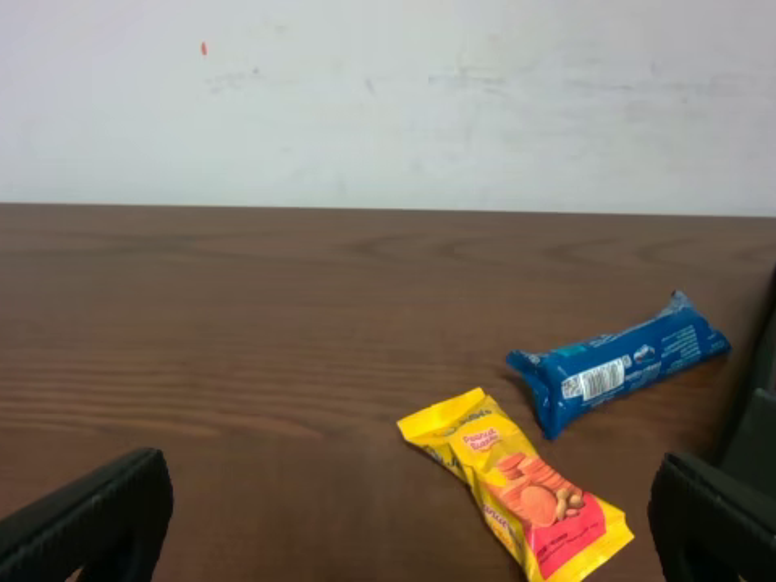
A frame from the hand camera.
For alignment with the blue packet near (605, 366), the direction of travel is right.
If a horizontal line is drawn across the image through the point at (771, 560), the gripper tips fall above it.
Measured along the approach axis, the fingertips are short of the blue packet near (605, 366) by 7.7 in.
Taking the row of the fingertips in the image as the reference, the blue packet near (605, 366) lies above it.
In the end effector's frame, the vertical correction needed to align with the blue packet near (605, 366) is 4.3 in down.
